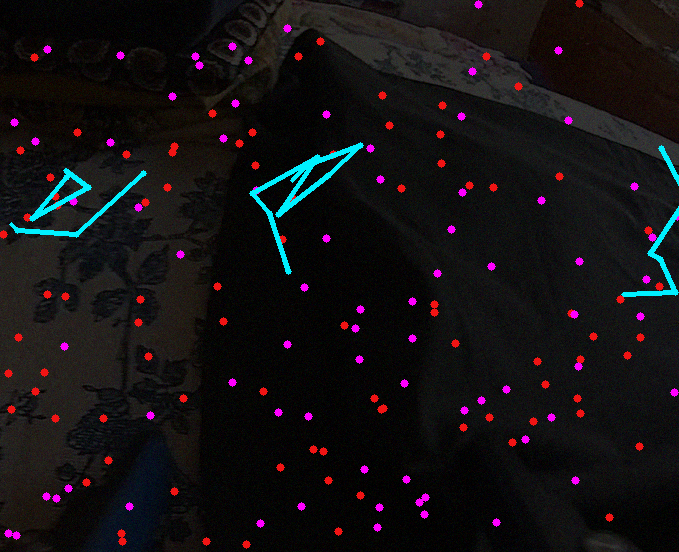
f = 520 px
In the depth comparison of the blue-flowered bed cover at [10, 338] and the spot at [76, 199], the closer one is the blue-flowered bed cover at [10, 338].
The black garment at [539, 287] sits 18.0 centimetres from the camera.
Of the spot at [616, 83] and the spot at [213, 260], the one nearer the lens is the spot at [213, 260].
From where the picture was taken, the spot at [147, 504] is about 9.1 centimetres away.
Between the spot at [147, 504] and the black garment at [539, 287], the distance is 14.8 centimetres.
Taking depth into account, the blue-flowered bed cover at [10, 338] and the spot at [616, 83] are 205.9 centimetres apart.
